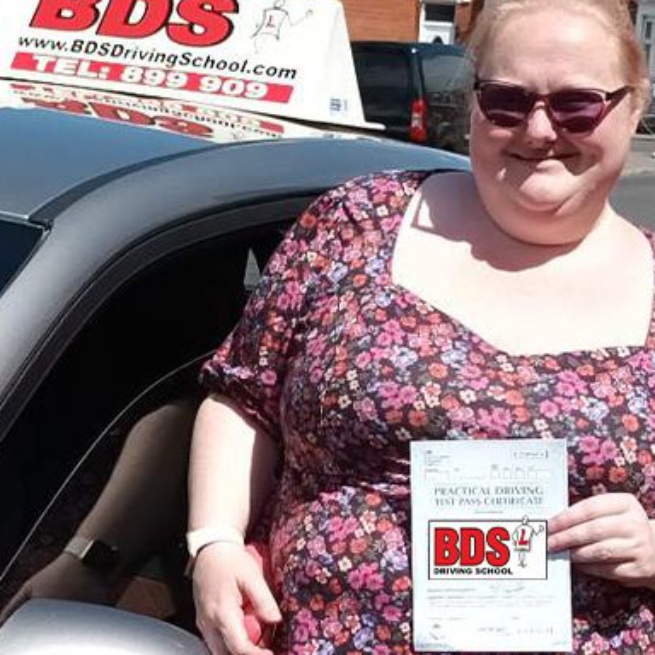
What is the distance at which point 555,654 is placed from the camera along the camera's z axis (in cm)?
209

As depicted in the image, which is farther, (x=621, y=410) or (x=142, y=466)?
(x=142, y=466)

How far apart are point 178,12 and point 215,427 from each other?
207 centimetres

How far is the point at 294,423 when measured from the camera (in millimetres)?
2205

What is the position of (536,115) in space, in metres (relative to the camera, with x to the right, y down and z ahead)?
(0.25, -0.25, 2.19)

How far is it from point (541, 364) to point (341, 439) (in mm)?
247

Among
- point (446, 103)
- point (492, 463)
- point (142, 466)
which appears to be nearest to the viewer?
point (492, 463)

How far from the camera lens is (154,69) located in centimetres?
396

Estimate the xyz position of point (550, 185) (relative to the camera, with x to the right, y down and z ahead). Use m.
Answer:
(0.26, -0.17, 2.21)

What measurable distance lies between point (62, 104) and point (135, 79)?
103 cm

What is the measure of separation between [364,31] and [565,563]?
33459mm

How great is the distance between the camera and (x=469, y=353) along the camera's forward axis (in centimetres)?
214

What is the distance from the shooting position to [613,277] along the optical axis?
2.26 meters

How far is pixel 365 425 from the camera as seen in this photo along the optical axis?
2118 mm

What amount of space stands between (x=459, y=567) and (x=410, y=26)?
34834mm

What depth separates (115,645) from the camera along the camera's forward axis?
1811 millimetres

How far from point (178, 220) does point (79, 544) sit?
443 millimetres

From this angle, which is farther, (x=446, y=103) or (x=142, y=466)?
(x=446, y=103)

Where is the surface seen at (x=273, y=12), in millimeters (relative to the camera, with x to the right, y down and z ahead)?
(-121, -704, 4145)

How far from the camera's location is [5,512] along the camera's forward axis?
221 cm

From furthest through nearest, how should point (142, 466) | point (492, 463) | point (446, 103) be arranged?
point (446, 103) → point (142, 466) → point (492, 463)

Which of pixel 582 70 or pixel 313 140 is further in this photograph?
pixel 313 140

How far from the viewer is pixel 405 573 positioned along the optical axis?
2.09 metres
